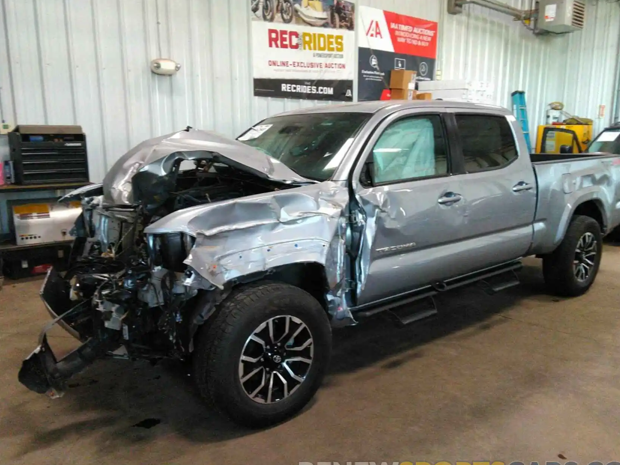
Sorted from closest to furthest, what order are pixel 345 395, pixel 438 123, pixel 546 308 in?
pixel 345 395 → pixel 438 123 → pixel 546 308

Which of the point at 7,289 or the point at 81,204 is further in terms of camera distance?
the point at 7,289

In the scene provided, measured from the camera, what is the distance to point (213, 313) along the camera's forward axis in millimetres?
2417

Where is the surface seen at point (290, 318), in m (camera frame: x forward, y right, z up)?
(2.57, -0.10, -0.45)

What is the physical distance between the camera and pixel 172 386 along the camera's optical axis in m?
3.04

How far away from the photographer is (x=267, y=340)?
2.53 m

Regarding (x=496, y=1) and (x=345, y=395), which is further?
(x=496, y=1)

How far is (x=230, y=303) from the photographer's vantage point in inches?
95.3

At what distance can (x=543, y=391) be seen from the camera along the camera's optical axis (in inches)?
119

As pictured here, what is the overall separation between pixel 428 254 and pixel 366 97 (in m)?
5.42

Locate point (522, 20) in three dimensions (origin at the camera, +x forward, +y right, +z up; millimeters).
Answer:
(11085, 4775, 4783)

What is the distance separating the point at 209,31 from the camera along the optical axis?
6.25 metres

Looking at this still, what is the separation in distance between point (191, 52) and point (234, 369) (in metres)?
4.88

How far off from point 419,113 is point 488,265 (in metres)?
1.35

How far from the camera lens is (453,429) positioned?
8.56 feet

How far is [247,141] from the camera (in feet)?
12.3

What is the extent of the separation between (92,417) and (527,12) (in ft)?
39.4

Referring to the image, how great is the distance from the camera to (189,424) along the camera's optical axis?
2645 mm

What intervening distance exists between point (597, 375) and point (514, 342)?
0.62 meters

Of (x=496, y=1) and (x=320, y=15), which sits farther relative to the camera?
(x=496, y=1)

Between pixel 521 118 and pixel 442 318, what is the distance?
28.1 feet

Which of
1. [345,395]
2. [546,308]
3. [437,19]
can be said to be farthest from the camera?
[437,19]

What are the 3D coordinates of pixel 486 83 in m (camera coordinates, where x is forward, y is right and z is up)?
(8.56, 3.07, 2.60)
